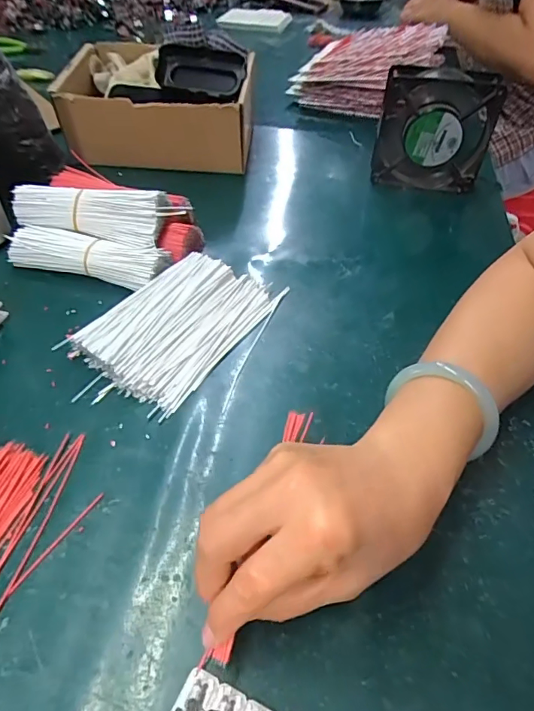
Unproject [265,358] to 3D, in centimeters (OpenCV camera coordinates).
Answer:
(-0.1, 0.2, 38.0)

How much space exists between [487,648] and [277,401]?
190 millimetres

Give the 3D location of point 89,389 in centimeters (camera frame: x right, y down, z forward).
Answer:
(-13.3, 2.6, 35.5)

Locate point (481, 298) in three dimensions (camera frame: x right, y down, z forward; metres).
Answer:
(0.153, -0.041, 0.338)

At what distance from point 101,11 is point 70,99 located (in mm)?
704

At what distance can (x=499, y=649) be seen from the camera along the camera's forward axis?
0.241m

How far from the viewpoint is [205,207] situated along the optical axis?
59.3 centimetres

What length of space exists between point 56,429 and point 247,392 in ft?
0.447

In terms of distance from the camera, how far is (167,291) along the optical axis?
404mm

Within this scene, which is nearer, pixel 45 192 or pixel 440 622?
pixel 440 622

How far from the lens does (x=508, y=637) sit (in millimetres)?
244

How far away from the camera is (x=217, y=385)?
0.362 m

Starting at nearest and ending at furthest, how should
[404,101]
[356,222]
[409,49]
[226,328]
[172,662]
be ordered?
1. [172,662]
2. [226,328]
3. [404,101]
4. [356,222]
5. [409,49]

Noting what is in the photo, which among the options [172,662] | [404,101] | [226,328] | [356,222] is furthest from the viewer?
[356,222]

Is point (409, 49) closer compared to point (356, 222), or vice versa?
point (356, 222)

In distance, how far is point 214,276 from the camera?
1.382 feet

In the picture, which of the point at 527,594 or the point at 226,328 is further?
the point at 226,328

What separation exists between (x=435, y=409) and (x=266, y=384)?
0.134 meters

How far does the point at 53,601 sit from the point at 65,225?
12.93 inches

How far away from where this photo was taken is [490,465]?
0.314 meters

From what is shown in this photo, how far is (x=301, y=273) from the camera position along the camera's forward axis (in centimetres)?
45.1

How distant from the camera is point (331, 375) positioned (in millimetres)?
369
